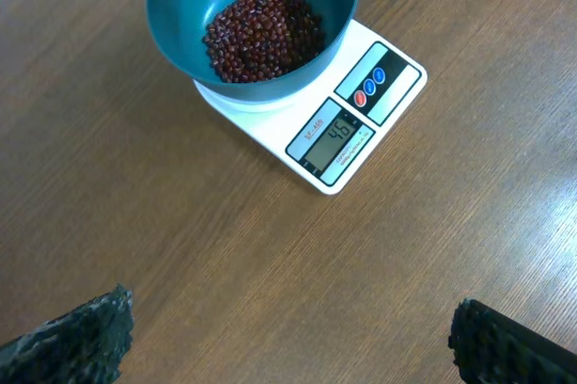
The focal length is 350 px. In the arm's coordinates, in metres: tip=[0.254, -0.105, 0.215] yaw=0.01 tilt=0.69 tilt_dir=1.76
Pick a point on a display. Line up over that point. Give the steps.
Display: pixel (331, 139)
Spot straight below the gripper: (333, 285)
Gap right in the image ≈ 0.001 m
Gap up in the image ≈ 0.131 m
Image right, in the arm's axes = (cos(yaw), sin(yaw)) = (cos(0.01), sin(0.01)) = (1.000, 0.010)
Image up, in the arm's axes = (-sin(yaw), cos(yaw)) = (-0.010, 1.000)
Move = gap right × image right + gap up × image up = 0.001 × (1.000, 0.010) + 0.131 × (-0.010, 1.000) = (0.000, 0.131) m
Target = tip + move = (0.254, -0.105) + (0.000, 0.131) = (0.254, 0.026) m
Distance to move = √(0.000² + 0.131²) = 0.131 m
Lined up already (within 0.02 m)? 0.131 ≥ 0.02, so no
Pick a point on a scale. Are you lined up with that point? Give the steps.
Scale: pixel (395, 91)
Spot straight below the gripper: (333, 285)
Gap right in the image ≈ 0.062 m
Gap up in the image ≈ 0.177 m
Image right, in the arm's axes = (cos(yaw), sin(yaw)) = (cos(0.01), sin(0.01)) = (1.000, 0.010)
Image up, in the arm's axes = (-sin(yaw), cos(yaw)) = (-0.010, 1.000)
Move = gap right × image right + gap up × image up = 0.062 × (1.000, 0.010) + 0.177 × (-0.010, 1.000) = (0.060, 0.178) m
Target = tip + move = (0.254, -0.105) + (0.060, 0.178) = (0.314, 0.073) m
Distance to move = √(0.060² + 0.178²) = 0.188 m
Lined up (within 0.02 m)? 0.188 ≥ 0.02, so no
